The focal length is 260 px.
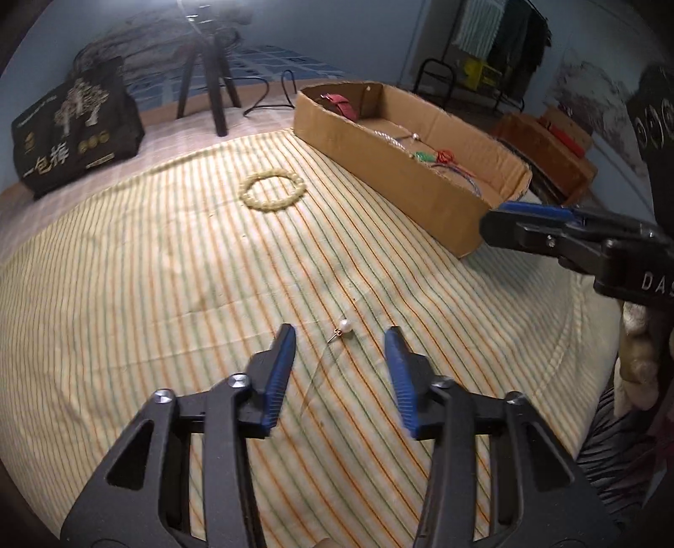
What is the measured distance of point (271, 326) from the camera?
0.502ft

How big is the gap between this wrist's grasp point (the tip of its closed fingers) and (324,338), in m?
0.028

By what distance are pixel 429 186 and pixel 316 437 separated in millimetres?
192

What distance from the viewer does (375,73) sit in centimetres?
159.3

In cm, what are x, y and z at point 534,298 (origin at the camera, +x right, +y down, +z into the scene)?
(19.4, 3.1, 20.1)

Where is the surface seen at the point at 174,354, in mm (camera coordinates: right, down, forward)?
(-100, 54, 129)

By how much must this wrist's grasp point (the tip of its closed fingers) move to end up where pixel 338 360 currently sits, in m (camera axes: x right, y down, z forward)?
(0.000, 0.021, 0.018)

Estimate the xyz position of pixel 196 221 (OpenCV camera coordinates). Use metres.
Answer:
(-0.118, -0.038, 0.193)

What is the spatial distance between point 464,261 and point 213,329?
0.206 m

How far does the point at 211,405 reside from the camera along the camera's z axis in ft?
0.204

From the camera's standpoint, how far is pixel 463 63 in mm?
1461

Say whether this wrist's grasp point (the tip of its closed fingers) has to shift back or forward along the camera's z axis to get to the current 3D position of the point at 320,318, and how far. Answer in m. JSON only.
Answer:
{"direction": "forward", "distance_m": 0.032}

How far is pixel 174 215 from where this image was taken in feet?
0.629

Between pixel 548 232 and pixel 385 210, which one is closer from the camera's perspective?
pixel 548 232

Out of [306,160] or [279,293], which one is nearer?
[279,293]

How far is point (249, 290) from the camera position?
0.165 meters

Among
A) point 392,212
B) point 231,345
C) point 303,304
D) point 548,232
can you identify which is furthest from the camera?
point 392,212

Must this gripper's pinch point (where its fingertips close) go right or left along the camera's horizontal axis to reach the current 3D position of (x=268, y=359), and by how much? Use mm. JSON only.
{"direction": "left", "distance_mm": 25}

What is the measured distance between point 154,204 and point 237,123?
0.187 m

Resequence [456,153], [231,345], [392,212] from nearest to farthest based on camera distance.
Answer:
1. [231,345]
2. [392,212]
3. [456,153]

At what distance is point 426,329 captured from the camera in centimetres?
16.8

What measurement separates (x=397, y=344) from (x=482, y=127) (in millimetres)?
2100

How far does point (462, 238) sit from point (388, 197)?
8.1cm

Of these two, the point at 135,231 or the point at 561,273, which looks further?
the point at 561,273

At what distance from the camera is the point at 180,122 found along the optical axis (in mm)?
303

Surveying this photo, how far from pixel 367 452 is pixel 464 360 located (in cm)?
9.1

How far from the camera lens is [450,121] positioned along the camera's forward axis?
0.290 m
